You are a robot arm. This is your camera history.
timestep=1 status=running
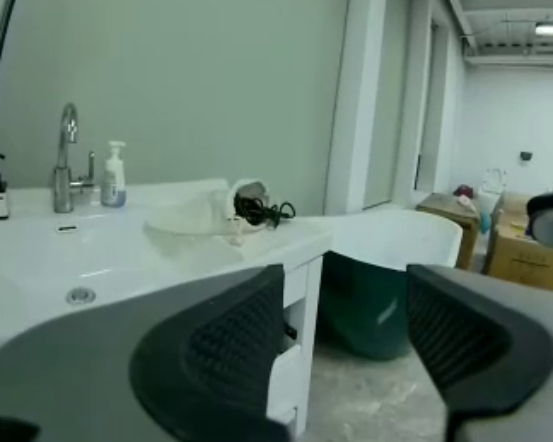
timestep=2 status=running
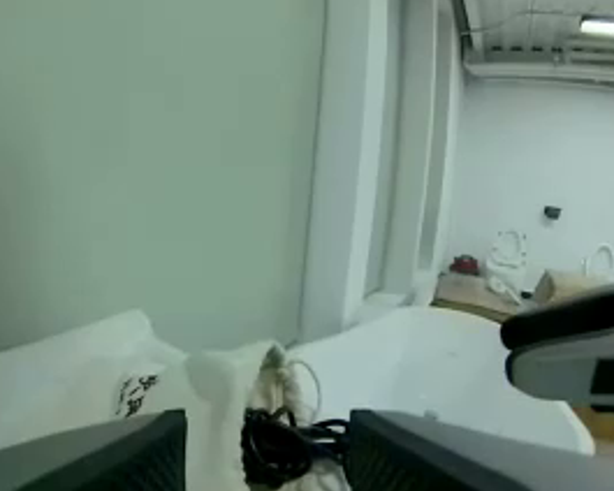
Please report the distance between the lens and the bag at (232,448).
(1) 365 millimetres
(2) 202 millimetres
2
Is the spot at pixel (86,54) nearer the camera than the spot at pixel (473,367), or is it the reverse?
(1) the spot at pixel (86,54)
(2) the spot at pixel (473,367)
1
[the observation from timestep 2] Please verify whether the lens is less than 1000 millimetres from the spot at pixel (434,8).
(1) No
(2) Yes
1
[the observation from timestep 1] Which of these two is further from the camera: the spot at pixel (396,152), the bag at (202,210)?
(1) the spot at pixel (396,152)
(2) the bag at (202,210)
1
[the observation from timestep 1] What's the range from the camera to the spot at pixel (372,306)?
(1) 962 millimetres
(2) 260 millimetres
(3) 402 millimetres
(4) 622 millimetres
1
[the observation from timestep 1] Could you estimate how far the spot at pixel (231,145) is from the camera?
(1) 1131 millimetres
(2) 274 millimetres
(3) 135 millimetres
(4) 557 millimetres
1
